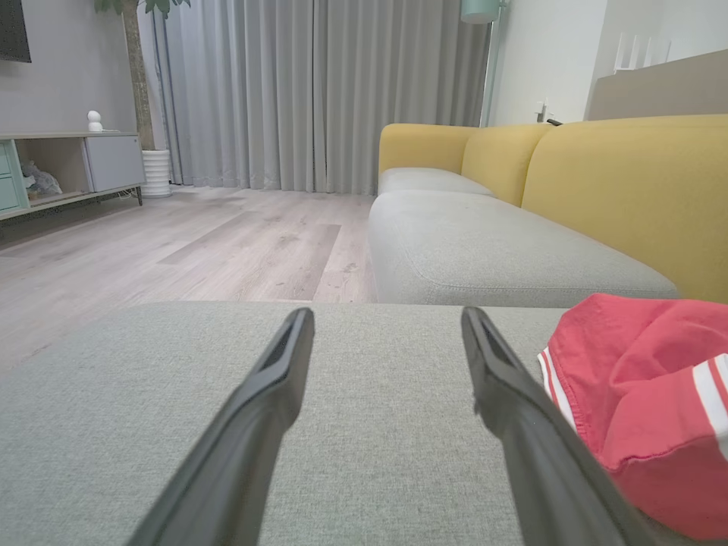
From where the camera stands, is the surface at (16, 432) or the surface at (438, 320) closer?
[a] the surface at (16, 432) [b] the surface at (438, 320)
a
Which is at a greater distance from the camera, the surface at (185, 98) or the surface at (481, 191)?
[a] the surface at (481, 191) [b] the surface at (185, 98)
b
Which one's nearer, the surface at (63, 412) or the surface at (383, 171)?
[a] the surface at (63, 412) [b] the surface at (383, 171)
a
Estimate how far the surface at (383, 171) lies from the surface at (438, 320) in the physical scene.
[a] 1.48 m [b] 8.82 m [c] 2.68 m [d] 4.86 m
c
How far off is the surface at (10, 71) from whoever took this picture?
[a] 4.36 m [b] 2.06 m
b
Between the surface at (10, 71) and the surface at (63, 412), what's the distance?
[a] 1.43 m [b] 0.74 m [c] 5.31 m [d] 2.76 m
d
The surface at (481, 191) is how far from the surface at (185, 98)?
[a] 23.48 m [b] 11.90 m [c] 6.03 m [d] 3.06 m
d
